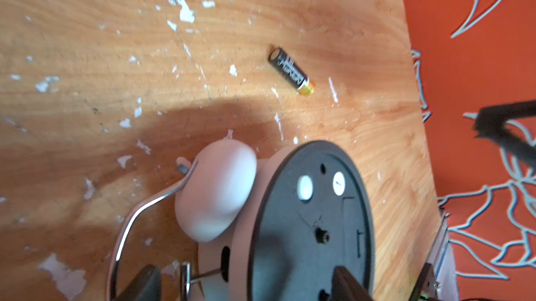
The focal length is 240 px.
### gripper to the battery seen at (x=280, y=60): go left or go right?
right

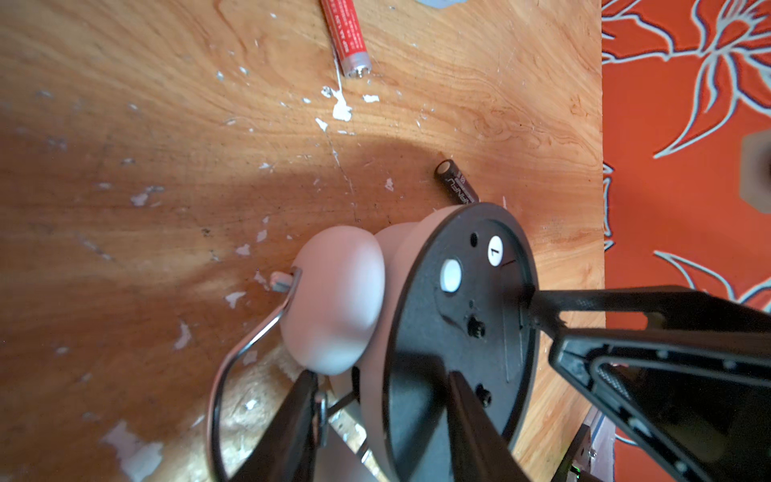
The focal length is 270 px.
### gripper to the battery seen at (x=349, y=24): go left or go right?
left

